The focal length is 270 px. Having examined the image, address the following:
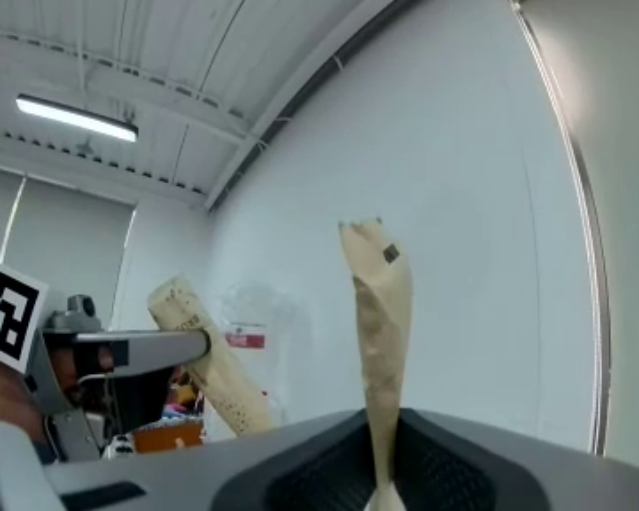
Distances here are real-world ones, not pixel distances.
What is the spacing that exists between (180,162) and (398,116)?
316.7 centimetres

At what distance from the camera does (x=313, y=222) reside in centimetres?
125.3

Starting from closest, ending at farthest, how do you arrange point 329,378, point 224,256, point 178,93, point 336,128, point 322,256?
point 329,378 < point 322,256 < point 336,128 < point 178,93 < point 224,256

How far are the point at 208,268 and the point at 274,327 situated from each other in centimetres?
263.1

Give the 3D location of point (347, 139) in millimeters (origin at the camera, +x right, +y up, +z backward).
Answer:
(111, 539, -1202)

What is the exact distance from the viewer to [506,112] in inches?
21.06

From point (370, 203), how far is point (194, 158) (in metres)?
2.986

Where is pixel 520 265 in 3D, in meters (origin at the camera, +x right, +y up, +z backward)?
(0.394, -0.014, -0.434)

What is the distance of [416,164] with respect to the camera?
770 millimetres

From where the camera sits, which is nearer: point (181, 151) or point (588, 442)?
point (588, 442)

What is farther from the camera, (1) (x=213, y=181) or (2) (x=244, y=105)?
(1) (x=213, y=181)

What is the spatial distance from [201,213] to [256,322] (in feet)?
11.166

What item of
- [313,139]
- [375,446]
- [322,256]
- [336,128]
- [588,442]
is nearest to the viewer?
[375,446]

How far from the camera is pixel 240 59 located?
1796 mm

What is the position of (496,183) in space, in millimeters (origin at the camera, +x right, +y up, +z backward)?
(398, 176, -525)

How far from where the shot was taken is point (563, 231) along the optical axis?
37.4cm

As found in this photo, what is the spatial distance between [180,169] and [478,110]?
368.8 centimetres

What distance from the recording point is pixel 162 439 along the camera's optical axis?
4.563 feet

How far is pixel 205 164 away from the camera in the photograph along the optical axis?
3.265 m

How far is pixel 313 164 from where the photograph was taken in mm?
1446

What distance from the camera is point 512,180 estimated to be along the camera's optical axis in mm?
492

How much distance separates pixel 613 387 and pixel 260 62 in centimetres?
250.3

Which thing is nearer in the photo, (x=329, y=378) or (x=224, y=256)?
(x=329, y=378)
